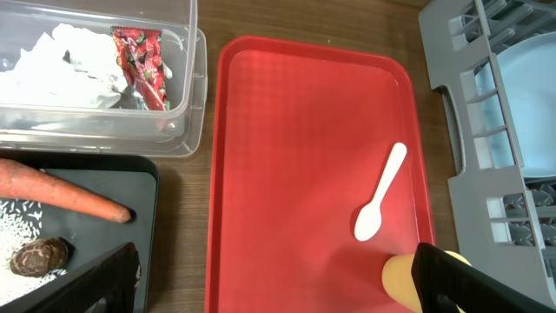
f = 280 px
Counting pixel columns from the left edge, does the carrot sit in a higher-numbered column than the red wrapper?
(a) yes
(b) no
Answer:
(b) no
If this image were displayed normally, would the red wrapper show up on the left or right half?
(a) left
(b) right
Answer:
(a) left
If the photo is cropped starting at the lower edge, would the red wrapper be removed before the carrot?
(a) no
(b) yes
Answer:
(a) no
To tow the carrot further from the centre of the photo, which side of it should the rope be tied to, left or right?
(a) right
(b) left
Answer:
(b) left
